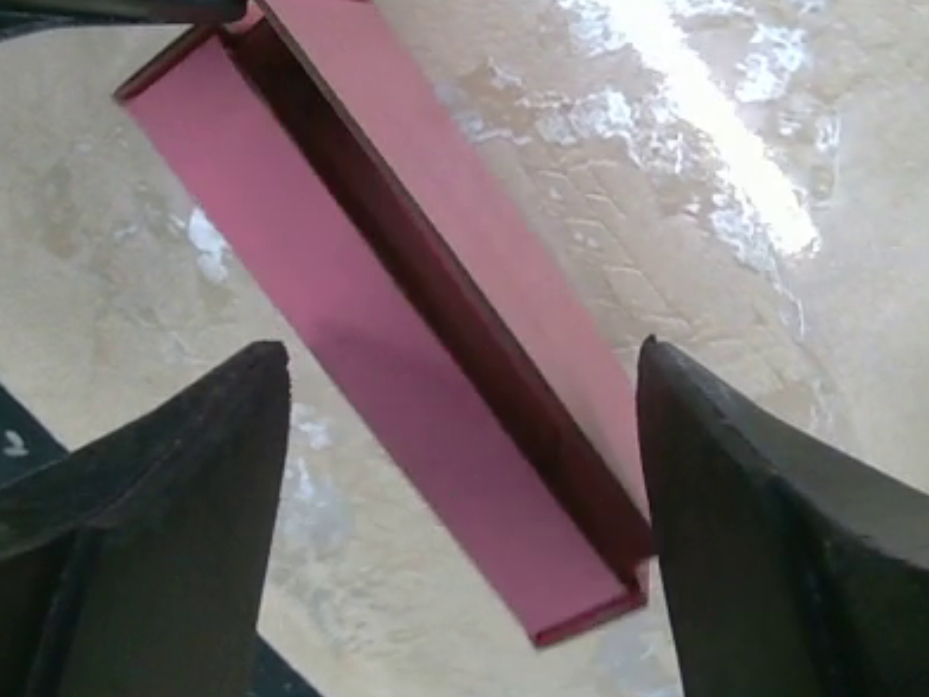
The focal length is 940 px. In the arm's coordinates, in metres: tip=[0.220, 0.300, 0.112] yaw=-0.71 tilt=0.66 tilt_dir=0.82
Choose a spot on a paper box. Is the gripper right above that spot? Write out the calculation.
Paper box: at (380, 257)
Where the gripper would land: (459, 350)
Error right in the picture ≈ -0.012 m
Error up in the picture ≈ 0.016 m
Picture right, in the arm's axes = (cos(yaw), sin(yaw)) = (cos(-0.71), sin(-0.71)) = (0.758, -0.652)
Picture up, in the arm's axes = (-sin(yaw), cos(yaw)) = (0.652, 0.758)
Move = error right · picture right + error up · picture up = -0.012 · (0.758, -0.652) + 0.016 · (0.652, 0.758) = (0.001, 0.020) m
Goal = tip + move = (0.220, 0.300) + (0.001, 0.020) = (0.221, 0.320) m
Distance to move = √(0.001² + 0.020²) = 0.02002 m
Lined up (within 0.02 m)? 0.02002 ≥ 0.02, so no
